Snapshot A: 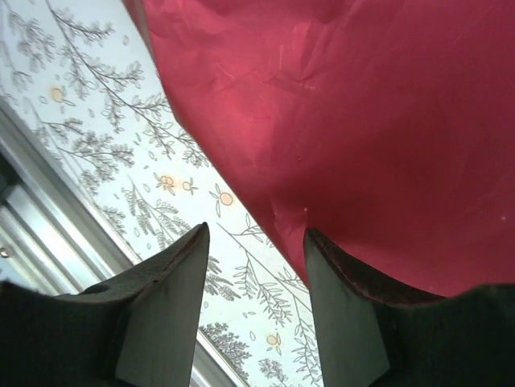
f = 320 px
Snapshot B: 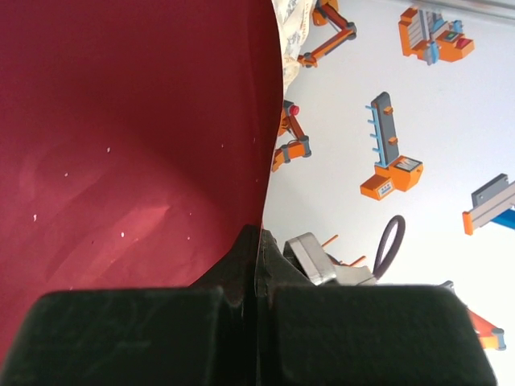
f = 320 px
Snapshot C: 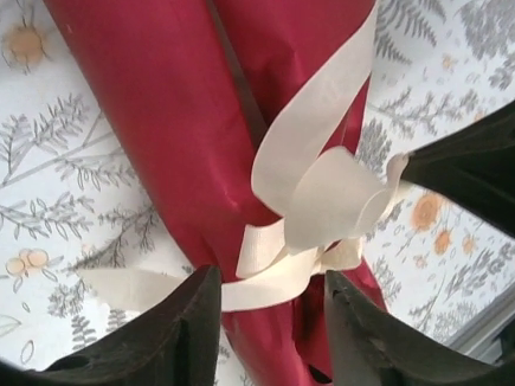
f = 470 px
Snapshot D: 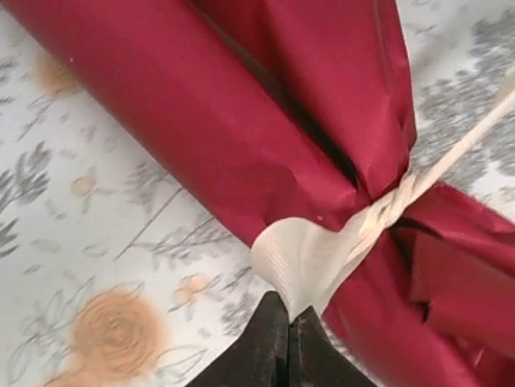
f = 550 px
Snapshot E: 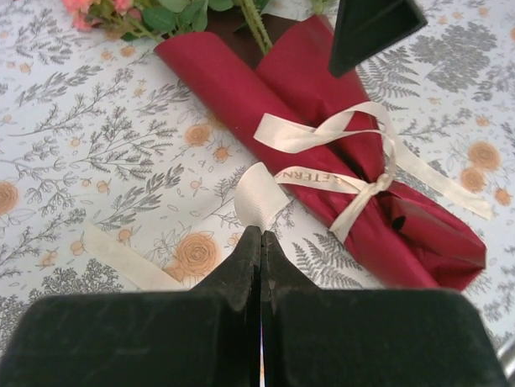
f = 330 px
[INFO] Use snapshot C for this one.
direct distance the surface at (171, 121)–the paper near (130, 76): 2.5cm
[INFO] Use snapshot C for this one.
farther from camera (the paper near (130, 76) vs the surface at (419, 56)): the surface at (419, 56)
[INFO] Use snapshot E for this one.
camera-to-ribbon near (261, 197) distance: 16.1cm
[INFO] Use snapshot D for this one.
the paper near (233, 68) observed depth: 24.1cm
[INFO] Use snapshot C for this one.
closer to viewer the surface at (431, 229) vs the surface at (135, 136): the surface at (135, 136)
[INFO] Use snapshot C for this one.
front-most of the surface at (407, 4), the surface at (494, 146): the surface at (494, 146)
